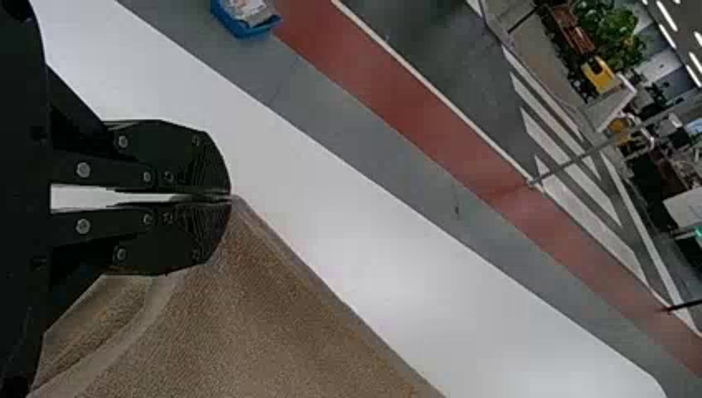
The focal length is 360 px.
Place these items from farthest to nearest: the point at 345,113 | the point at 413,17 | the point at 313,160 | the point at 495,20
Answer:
the point at 495,20 → the point at 413,17 → the point at 345,113 → the point at 313,160

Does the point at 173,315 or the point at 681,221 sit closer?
the point at 173,315

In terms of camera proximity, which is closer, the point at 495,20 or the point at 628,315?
the point at 628,315

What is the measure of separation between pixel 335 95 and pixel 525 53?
20.061 feet

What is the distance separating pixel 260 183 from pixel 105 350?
0.164 metres

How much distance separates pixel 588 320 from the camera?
266.6 cm

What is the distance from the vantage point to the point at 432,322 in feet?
1.191

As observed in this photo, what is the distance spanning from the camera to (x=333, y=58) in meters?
2.130

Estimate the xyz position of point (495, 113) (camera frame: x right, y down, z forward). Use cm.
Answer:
(149.7, -86.8, 369.9)

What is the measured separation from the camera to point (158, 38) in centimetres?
31.6

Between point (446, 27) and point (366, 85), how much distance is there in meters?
2.495

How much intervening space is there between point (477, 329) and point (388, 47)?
8.846 feet

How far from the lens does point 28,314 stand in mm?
113

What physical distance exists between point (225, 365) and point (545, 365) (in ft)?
1.378

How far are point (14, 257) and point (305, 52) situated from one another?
2.034 metres

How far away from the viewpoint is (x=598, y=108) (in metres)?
6.314

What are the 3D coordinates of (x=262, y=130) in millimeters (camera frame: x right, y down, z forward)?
(-85, -64, 343)

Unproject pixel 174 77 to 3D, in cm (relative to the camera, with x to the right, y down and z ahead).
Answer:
(-15.2, -10.4, 30.7)

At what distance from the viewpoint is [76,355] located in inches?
7.09

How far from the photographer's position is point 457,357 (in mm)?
361

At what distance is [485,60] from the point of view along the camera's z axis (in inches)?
179.96

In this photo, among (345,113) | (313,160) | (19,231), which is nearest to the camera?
(19,231)

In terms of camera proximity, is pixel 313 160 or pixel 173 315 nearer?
pixel 173 315
